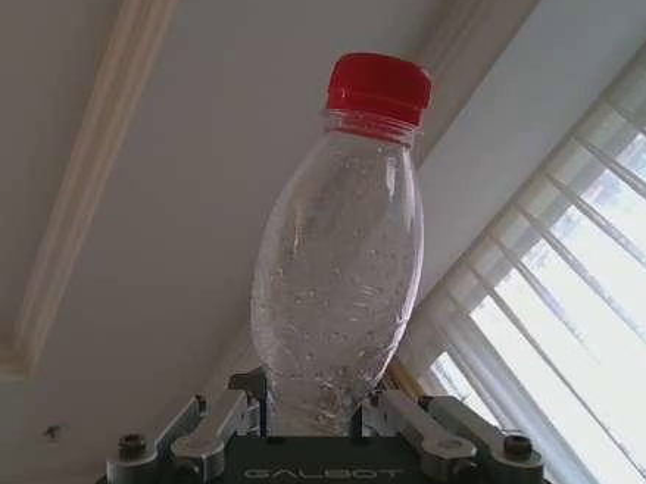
range to the surface at 78,453: 9.2 ft.
the surface at 589,37 camera distance: 6.5 ft.
straight-line distance the surface at 589,37 to the surface at 461,330: 4.7 ft.
camera-to-surface at 9,462 distance: 8.5 ft.
depth at the surface at 584,196: 8.1 ft.
the surface at 632,172-the surface at 356,18 closer to camera: The surface at 356,18.
